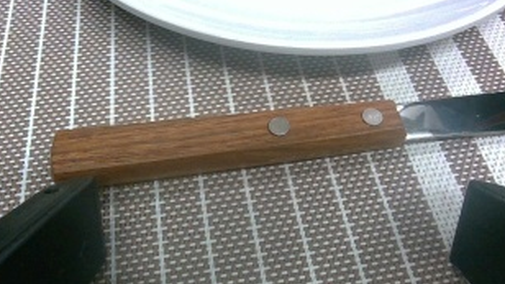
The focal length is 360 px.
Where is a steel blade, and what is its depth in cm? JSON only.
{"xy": [495, 110], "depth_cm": 11.3}
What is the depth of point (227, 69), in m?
0.124
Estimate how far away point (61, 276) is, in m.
0.069
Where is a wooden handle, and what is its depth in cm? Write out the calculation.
Location: (225, 140)
Endpoints: (51, 160), (402, 127)
Size in the image = sqrt((402 - 51)^2 + (160 - 127)^2) = 353 px
True size ≈ 9.9 cm
Distance from the camera = focal length * true size / size in the image = 360 * 9.9 / 353 = 10.1 cm
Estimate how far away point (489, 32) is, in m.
0.132
